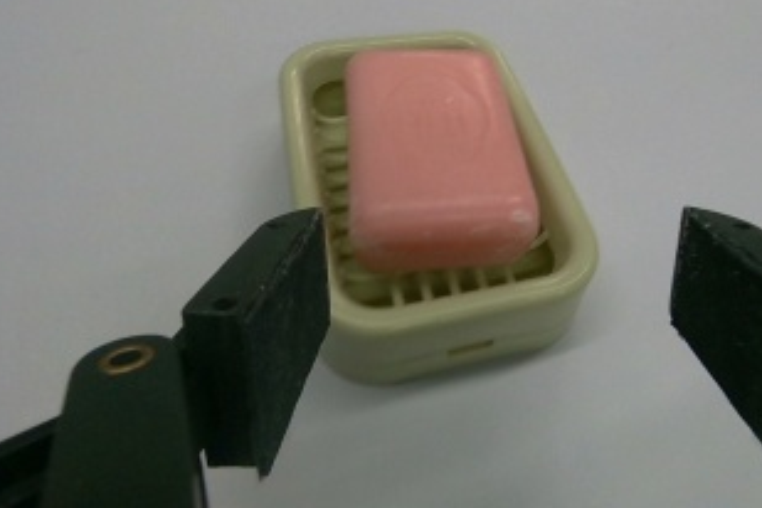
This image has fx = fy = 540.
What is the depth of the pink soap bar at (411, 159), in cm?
16.0
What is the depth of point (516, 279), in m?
0.160
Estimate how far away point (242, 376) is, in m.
0.068
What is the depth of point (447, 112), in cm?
16.6
